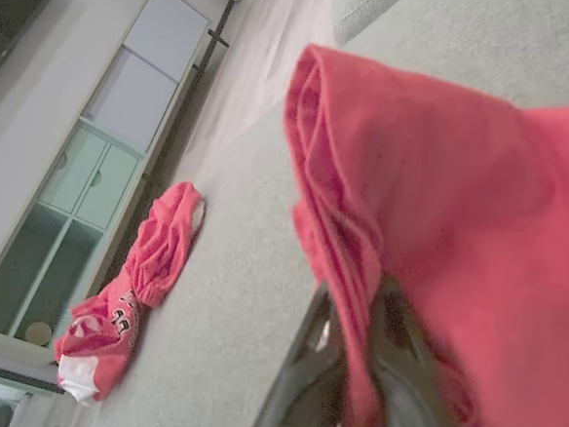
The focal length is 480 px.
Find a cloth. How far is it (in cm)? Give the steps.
Location: (94, 345)
Edges: (69, 393), (187, 182)
Apparent size = sqrt((187 - 69)^2 + (393 - 182)^2) = 242 px
True size: about 23.2 cm
Distance = focal length * true size / apparent size = 480 * 23.2 / 242 = 46.0 cm
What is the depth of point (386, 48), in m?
0.318
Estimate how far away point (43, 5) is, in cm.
242.8
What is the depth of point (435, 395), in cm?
7.2
